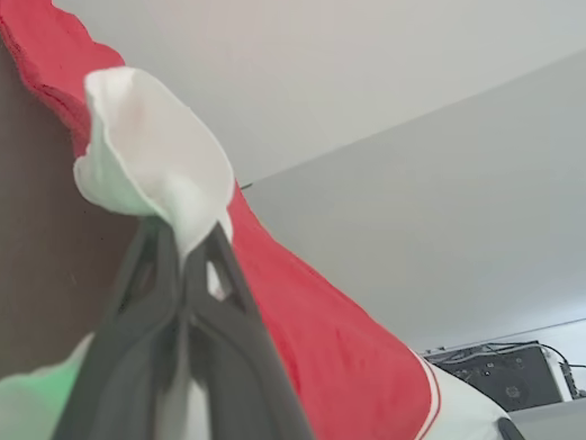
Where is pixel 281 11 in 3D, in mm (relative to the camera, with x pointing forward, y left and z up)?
(600, 10, 231)

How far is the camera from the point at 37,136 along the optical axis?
27.8 cm

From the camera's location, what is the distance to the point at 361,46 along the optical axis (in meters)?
0.669

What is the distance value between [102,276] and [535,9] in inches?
23.71

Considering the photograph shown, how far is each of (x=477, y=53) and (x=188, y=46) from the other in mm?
360

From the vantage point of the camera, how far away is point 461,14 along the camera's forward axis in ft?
2.143

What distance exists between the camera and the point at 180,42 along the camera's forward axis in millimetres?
611

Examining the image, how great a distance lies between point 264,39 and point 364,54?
0.421 ft

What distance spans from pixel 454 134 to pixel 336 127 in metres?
0.179

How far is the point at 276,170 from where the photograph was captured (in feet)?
2.824

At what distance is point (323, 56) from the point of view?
67.1 centimetres

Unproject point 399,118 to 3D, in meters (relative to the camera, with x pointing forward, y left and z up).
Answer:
(0.798, -0.146, 0.142)

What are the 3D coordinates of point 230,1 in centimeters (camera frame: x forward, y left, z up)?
(57.5, 6.5, 23.6)

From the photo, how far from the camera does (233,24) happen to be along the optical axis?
23.69 inches

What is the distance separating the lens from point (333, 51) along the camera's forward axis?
0.667 meters

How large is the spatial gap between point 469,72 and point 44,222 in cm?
62.4

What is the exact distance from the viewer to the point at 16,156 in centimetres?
25.8
